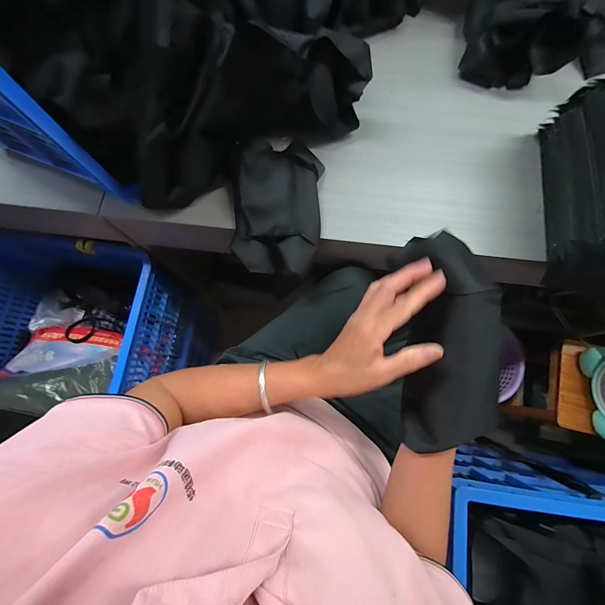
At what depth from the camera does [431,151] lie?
0.55 m

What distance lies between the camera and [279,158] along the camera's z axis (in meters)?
0.48

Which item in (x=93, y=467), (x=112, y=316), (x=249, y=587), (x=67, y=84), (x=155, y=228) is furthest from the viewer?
(x=112, y=316)

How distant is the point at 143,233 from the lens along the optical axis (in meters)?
0.59

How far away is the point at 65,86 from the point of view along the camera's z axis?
0.33 metres

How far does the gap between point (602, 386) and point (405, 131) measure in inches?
30.64

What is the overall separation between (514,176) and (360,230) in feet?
0.98

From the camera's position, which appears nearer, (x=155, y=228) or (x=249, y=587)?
(x=249, y=587)

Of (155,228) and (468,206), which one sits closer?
(468,206)

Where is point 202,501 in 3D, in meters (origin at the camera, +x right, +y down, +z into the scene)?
(-0.076, 0.152, 0.222)

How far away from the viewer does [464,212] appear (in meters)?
0.51

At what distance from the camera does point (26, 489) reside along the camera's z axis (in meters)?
0.17

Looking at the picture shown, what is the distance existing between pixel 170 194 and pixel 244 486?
0.42 meters

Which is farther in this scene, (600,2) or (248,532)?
(600,2)

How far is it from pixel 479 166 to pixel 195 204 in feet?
1.69

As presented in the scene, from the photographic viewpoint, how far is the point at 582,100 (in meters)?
0.42

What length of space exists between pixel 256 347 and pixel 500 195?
50.7 cm

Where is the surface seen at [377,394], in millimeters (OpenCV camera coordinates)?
(131, 161, 513)

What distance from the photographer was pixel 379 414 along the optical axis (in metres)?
0.50

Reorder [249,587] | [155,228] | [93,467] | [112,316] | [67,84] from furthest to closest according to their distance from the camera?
[112,316], [155,228], [67,84], [93,467], [249,587]

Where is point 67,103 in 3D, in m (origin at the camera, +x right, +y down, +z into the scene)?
(-0.270, -0.227, 0.335)

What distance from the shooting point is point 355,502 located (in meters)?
0.30

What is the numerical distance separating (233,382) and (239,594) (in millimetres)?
204
